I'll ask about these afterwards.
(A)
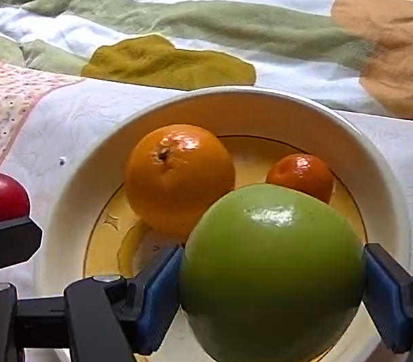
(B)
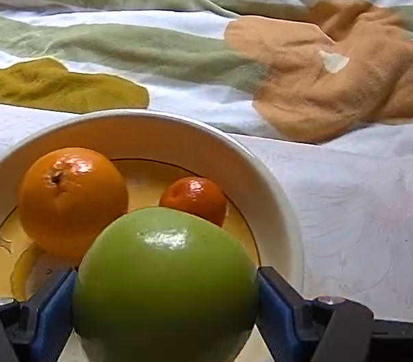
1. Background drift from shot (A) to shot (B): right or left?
left
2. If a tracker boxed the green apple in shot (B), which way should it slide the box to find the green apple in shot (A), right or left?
right
